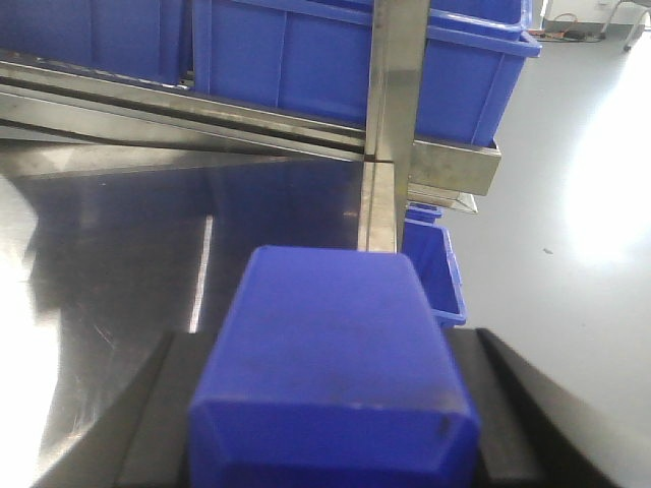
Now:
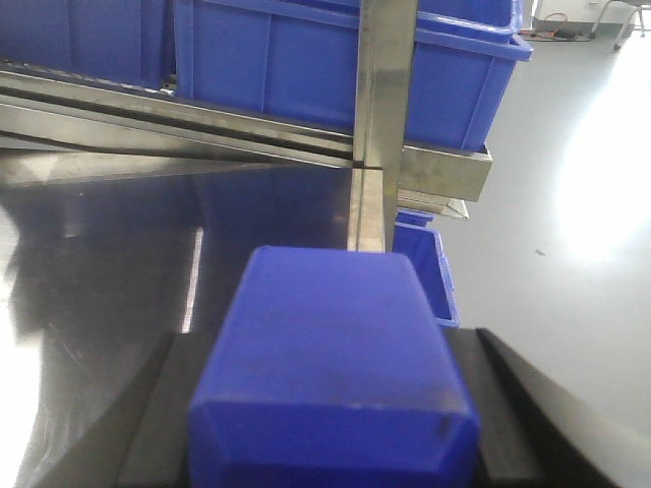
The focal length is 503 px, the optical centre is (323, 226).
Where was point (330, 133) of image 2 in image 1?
[342, 128]
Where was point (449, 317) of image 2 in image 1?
[457, 311]
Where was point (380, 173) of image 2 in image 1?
[391, 166]
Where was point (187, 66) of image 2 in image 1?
[204, 62]
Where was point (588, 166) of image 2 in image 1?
[597, 166]
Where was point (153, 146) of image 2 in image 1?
[171, 139]
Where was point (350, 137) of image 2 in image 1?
[362, 132]
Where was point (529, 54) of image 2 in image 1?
[538, 51]
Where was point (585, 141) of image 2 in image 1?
[594, 141]
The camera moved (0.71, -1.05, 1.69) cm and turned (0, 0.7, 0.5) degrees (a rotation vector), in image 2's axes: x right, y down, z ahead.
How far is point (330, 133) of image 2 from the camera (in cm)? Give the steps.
Same point in image 1: (342, 128)
Lens distortion: small
With the camera's turn undone = (342, 128) rotated by (0, -0.7, -0.5) degrees = (335, 128)
Disparity in x = 335 - 330 = 5 px, too small to triangulate
Depth ≈ 68.7 cm
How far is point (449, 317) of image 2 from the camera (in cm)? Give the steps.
Same point in image 1: (457, 311)
Lens distortion: small
With the camera's turn undone = (457, 311) rotated by (0, -0.7, -0.5) degrees = (451, 310)
Disparity in y = 310 - 317 = -7 px, too small to triangulate
Depth ≈ 104.2 cm
